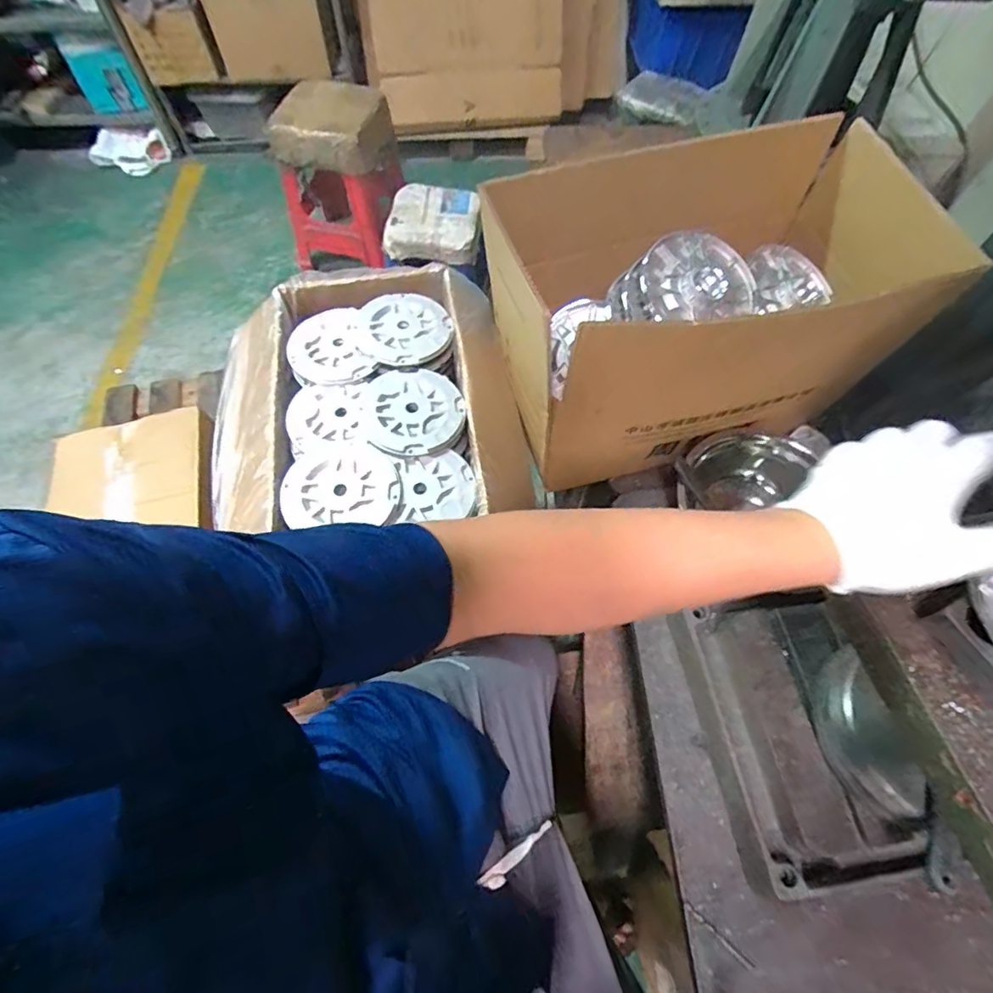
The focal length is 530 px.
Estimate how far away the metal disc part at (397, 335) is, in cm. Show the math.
Opposite edges: (354, 330), (453, 330)
True span ~ 14.4 cm
Span in the image = 453 - 354 = 99 px
Distance from the camera = focal length * true span / span in the image = 530 * 14.4 / 99 = 77.1 cm
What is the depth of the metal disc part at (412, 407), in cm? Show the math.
Opposite edges: (358, 416), (467, 416)
True span ~ 14.6 cm
Span in the image = 467 - 358 = 109 px
Distance from the camera = focal length * true span / span in the image = 530 * 14.6 / 109 = 71.0 cm
